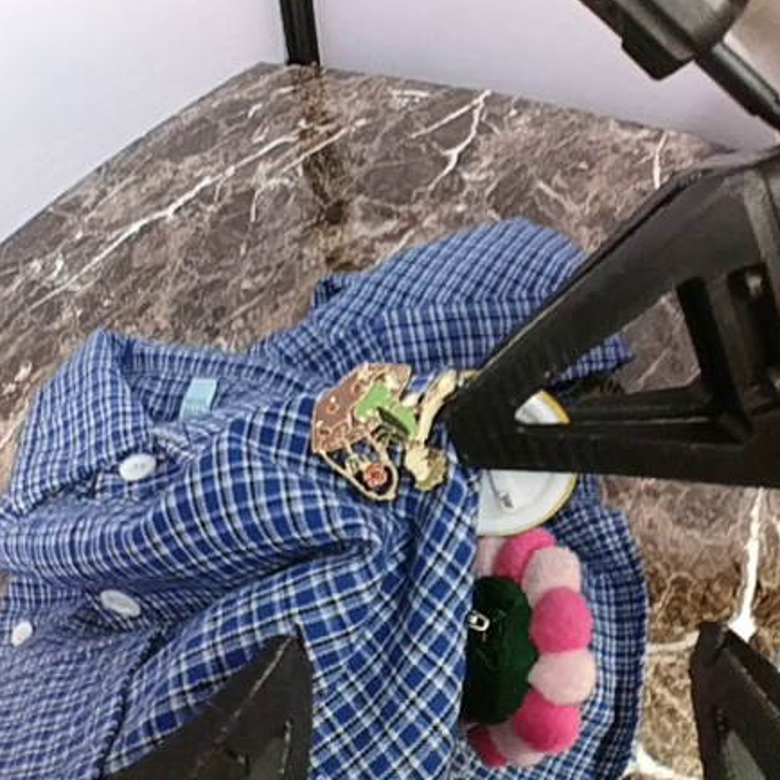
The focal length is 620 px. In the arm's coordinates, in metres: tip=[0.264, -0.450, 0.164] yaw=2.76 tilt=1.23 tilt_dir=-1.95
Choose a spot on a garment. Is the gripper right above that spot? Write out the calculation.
Garment: at (227, 538)
Where the gripper would land: (490, 770)
Gap right in the picture ~ -0.061 m
Gap up in the picture ~ 0.033 m
Picture right, in the arm's axes = (cos(yaw), sin(yaw)) = (cos(2.76), sin(2.76)) = (-0.928, 0.372)
Picture up, in the arm's axes = (-sin(yaw), cos(yaw)) = (-0.372, -0.928)
Move = gap right * picture right + gap up * picture up = -0.061 * (-0.928, 0.372) + 0.033 * (-0.372, -0.928) = (0.044, -0.053) m
New position = tip + move = (0.264, -0.450) + (0.044, -0.053) = (0.308, -0.503) m
Length of the move = sqrt(0.044**2 + (-0.053)**2) = 0.069 m
Lined up (within 0.02 m)? 0.069 >= 0.02, so no
